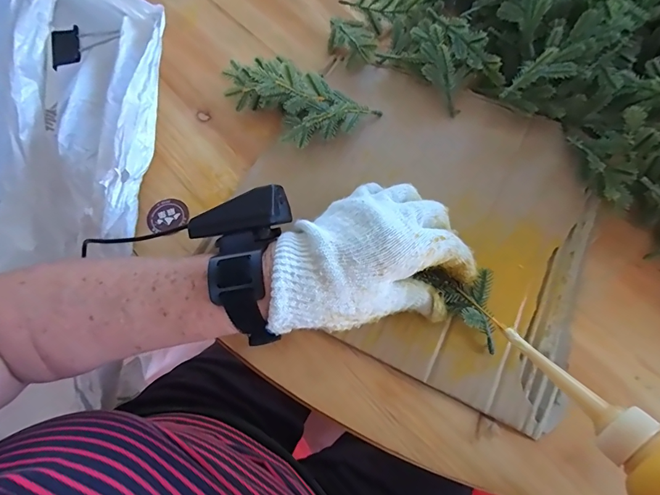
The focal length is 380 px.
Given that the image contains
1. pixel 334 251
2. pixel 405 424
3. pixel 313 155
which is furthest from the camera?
pixel 313 155

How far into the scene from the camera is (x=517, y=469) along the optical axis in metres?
0.254

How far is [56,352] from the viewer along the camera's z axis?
0.249 m

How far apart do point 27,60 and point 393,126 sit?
13.32 inches

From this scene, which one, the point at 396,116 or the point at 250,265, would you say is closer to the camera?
the point at 250,265

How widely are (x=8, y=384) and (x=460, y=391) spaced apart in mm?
307

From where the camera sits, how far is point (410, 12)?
1.264 ft

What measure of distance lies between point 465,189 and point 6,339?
1.123 feet

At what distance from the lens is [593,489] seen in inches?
9.74

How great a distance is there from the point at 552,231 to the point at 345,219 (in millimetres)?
175

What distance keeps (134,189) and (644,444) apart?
14.36 inches

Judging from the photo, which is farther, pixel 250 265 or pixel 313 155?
pixel 313 155

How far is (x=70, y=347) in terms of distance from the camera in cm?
24.9

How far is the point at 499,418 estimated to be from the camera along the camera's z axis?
26.1 cm

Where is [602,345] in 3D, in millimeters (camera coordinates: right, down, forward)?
(202, 73, 284)

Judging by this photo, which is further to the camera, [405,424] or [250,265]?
[405,424]

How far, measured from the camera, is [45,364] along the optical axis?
25.5cm

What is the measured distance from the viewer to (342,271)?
228 mm

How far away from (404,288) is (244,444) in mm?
230

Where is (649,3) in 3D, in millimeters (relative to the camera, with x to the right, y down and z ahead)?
(280, -214, 337)

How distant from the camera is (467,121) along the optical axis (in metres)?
0.344

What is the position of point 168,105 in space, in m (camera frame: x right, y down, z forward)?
(-0.158, -0.139, 0.377)

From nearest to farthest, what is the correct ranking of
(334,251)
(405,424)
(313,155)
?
(334,251) → (405,424) → (313,155)
